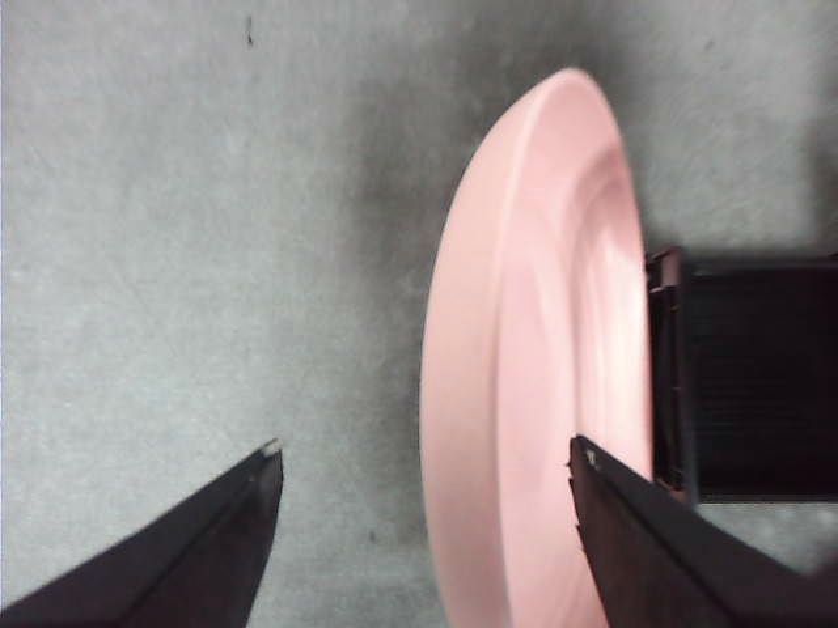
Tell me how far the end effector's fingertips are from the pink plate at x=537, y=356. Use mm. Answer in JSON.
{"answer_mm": 124}
